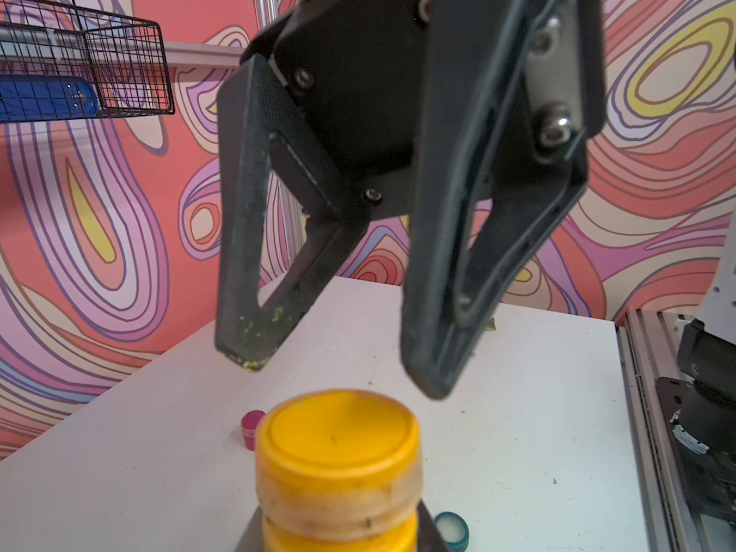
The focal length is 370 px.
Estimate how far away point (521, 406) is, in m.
0.483
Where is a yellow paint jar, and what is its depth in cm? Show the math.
Pixel: (338, 442)
Opposite edges: (264, 514), (416, 514)
Apparent span = 416 − 264 = 152 px
Actual span ≈ 2.9 cm
Distance from the camera = focal length × actual span / apparent span = 370 × 2.9 / 152 = 7.1 cm
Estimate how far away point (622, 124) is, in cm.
57.5
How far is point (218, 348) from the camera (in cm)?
9.4
